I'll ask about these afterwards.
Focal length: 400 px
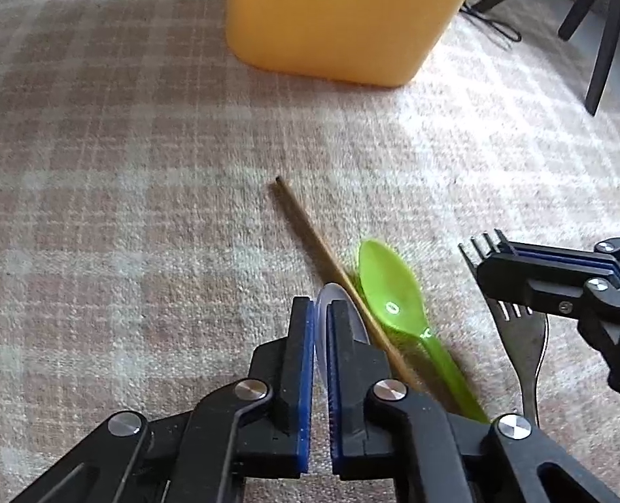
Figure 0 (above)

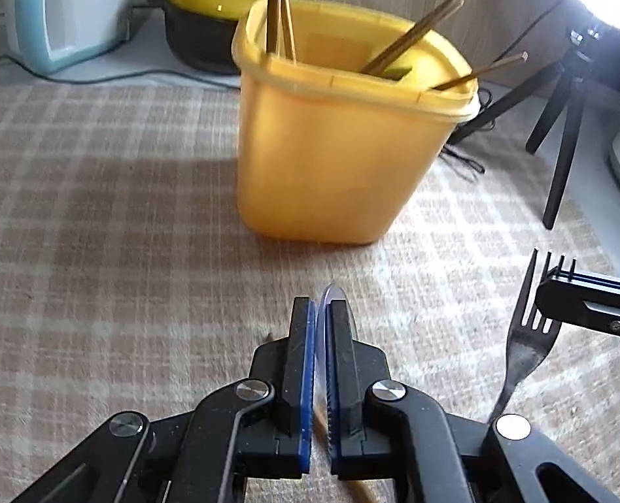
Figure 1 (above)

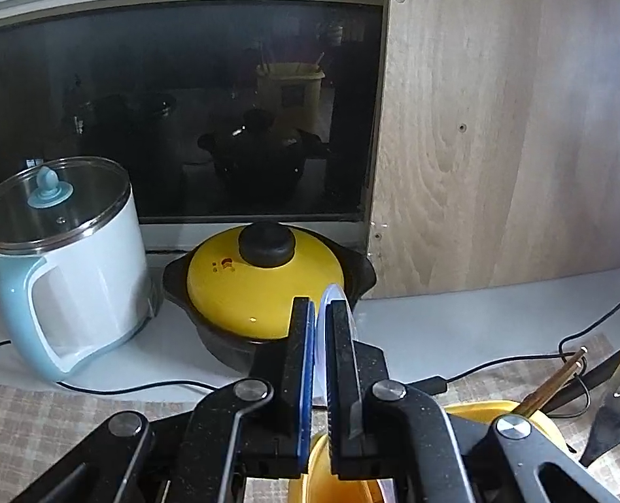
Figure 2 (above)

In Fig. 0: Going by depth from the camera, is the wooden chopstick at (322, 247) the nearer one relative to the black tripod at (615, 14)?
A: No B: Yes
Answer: B
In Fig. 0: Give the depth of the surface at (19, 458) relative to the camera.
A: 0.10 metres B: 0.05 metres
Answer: A
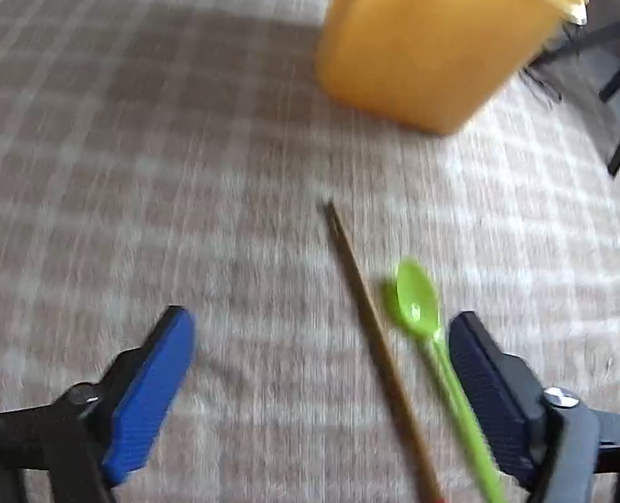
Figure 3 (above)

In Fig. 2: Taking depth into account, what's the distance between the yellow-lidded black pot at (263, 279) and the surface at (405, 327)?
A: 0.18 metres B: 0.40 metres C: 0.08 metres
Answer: A
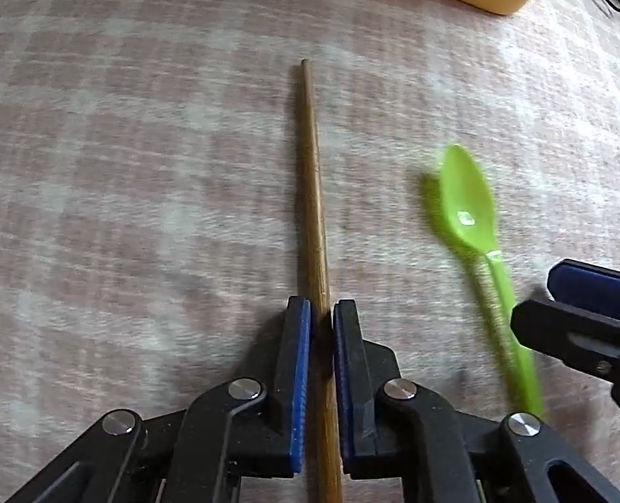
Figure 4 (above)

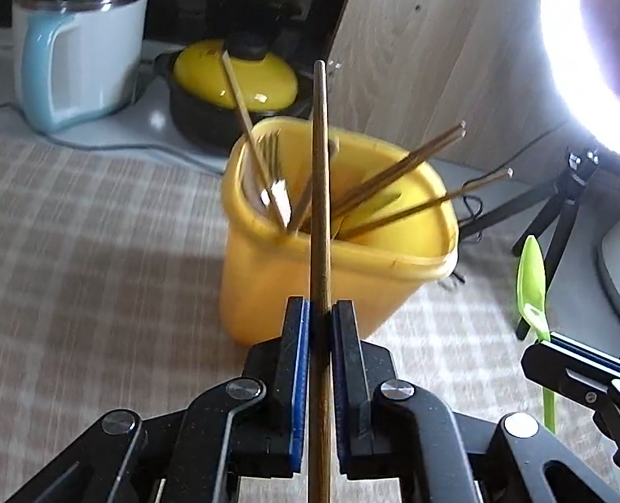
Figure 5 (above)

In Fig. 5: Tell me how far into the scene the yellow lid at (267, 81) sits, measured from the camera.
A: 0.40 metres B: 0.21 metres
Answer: A
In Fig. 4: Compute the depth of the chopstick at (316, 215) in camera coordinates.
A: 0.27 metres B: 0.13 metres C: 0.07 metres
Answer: B
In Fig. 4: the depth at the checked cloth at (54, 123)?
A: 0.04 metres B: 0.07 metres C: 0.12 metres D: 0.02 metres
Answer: C
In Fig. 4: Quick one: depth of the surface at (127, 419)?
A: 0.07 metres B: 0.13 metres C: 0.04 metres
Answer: A
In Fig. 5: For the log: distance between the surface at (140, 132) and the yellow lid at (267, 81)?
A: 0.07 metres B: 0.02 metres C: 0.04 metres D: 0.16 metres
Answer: D
